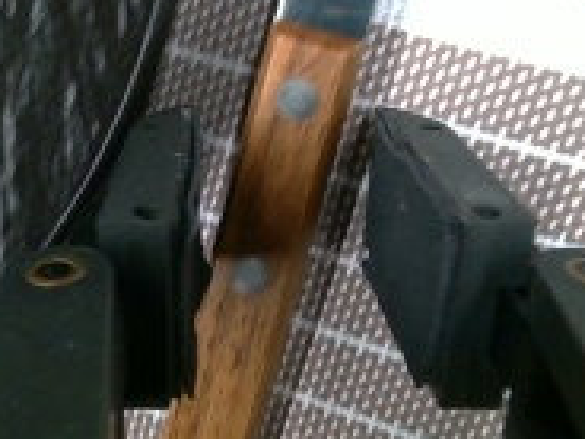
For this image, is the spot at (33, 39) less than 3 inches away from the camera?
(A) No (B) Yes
(A) No

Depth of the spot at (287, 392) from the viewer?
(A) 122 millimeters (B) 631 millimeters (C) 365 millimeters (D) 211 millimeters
(A) 122 millimeters

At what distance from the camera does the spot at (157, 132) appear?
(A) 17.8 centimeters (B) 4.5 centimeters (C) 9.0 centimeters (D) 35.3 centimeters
(C) 9.0 centimeters

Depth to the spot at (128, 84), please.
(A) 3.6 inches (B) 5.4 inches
(A) 3.6 inches

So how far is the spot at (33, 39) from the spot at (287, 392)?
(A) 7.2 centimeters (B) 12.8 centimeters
(A) 7.2 centimeters

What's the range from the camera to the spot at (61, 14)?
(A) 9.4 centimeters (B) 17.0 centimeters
(A) 9.4 centimeters

